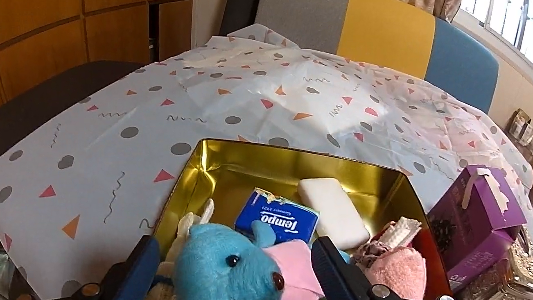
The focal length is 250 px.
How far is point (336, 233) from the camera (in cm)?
23.8
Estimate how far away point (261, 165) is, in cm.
32.2
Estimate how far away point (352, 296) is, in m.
0.07
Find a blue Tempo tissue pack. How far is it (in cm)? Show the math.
Pixel: (290, 220)
Endpoints: (243, 208), (311, 235)
Span in the image = √((311 - 243)² + (235 - 208)²) = 73 px
Real span ≈ 7.2 cm
Distance from the camera = focal length × real span / span in the image = 250 × 7.2 / 73 = 24.7 cm
